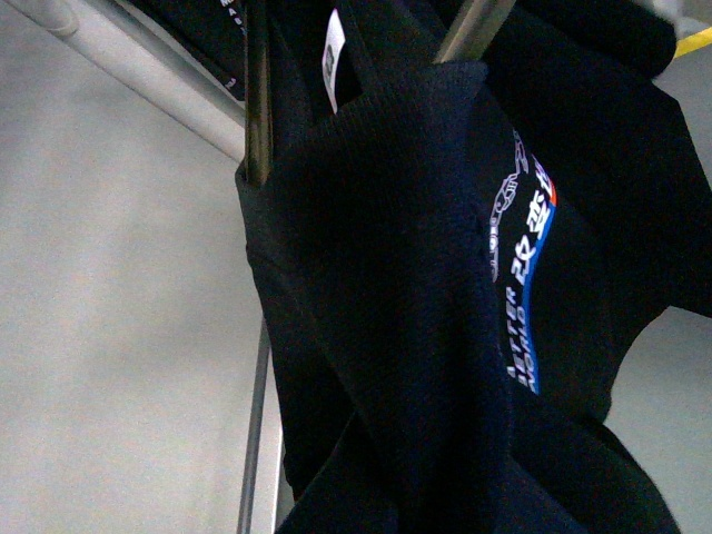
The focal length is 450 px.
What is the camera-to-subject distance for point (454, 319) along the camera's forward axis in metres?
0.067

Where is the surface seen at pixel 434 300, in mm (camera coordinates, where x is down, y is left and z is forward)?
(4, -12, 66)

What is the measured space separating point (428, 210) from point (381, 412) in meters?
0.032

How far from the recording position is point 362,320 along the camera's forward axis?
7.0 cm

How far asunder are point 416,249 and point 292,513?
0.039 metres

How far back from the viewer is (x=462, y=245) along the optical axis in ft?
0.215

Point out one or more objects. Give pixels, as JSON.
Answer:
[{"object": "white neck label", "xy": [332, 53]}, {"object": "T-shirt", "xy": [401, 278]}]

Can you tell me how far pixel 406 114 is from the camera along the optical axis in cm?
6.5

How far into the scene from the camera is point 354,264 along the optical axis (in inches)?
2.76

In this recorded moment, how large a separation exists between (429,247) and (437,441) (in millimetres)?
30

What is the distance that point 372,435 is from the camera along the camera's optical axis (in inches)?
2.64

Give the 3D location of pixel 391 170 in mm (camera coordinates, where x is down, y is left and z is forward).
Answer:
(-15, -5, 66)

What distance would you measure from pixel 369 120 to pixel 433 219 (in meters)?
0.018

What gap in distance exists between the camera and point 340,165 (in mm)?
69

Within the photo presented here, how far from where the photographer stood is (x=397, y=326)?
6.7 cm
